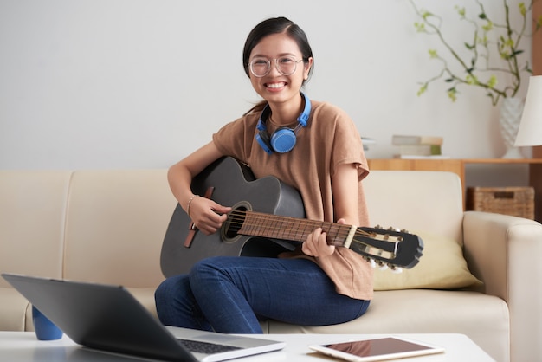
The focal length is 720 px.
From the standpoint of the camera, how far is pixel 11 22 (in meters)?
3.43

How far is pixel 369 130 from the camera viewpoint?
3531 millimetres

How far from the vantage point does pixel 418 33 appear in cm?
353

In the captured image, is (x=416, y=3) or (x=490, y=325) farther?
(x=416, y=3)

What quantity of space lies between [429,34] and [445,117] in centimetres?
41

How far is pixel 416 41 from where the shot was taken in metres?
3.53

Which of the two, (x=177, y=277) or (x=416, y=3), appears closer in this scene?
(x=177, y=277)

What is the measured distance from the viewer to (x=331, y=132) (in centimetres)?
199

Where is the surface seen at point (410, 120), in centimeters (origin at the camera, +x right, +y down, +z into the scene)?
(68, -29, 354)

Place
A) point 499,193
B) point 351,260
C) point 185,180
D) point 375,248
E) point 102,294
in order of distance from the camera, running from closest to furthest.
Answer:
point 102,294, point 375,248, point 351,260, point 185,180, point 499,193

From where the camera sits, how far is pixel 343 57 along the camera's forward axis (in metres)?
3.52

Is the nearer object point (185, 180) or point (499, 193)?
point (185, 180)

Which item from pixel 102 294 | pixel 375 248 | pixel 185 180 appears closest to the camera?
pixel 102 294

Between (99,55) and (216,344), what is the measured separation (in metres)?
2.52

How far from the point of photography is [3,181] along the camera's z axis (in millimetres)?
2725

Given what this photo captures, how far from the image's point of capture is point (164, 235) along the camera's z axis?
8.71ft

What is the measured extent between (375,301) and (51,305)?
1207 mm

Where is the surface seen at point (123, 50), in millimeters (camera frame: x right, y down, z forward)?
(-700, -618, 3438)

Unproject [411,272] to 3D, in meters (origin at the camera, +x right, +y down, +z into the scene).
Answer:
(0.46, 0.30, 2.39)

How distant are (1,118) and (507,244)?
2399mm

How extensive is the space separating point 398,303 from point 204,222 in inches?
24.4

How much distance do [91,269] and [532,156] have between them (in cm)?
226

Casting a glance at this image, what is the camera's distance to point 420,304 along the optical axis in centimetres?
211
